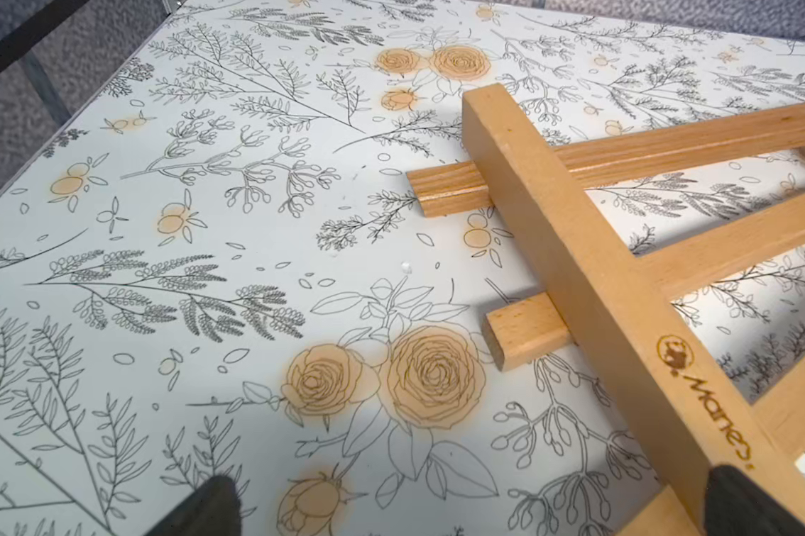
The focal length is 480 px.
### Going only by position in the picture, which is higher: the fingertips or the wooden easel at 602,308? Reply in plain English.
In the picture, the wooden easel at 602,308 appears higher than the fingertips.

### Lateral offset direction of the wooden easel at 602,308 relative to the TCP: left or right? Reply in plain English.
I'd say right.

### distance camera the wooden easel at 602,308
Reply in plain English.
Looks like 15.7 cm.

